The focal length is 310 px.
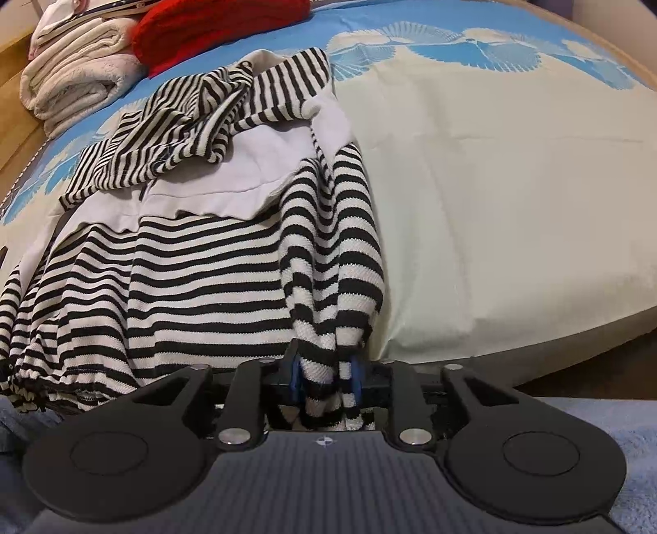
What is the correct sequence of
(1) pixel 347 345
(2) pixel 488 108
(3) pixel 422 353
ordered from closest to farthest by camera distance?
(1) pixel 347 345, (3) pixel 422 353, (2) pixel 488 108

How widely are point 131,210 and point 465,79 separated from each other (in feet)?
1.502

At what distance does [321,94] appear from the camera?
300 millimetres

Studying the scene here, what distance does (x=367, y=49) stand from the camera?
17.63 inches

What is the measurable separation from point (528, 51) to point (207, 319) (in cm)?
70.0

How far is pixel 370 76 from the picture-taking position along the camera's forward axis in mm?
371

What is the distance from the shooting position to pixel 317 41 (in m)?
0.541

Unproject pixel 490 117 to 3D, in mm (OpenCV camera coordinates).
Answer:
(183, -176, 274)

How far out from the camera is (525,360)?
0.165 metres

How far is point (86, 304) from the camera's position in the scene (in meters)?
0.202

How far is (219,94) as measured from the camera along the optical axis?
32.7 centimetres

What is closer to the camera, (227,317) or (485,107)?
(227,317)

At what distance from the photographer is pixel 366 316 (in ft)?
0.486

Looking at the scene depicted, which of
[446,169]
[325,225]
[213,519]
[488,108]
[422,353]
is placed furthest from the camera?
[488,108]

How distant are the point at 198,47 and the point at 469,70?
850mm

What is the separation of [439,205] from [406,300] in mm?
86

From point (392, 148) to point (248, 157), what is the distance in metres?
0.138

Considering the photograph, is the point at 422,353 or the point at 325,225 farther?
the point at 325,225

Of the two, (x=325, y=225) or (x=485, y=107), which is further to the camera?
(x=485, y=107)

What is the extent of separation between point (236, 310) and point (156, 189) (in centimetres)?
18.1

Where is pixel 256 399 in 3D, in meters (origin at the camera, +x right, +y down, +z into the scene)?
(-0.018, 0.031, 0.072)

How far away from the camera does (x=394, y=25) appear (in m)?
0.527

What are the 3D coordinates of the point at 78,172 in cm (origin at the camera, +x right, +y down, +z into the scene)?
(-43.3, -17.9, 38.4)
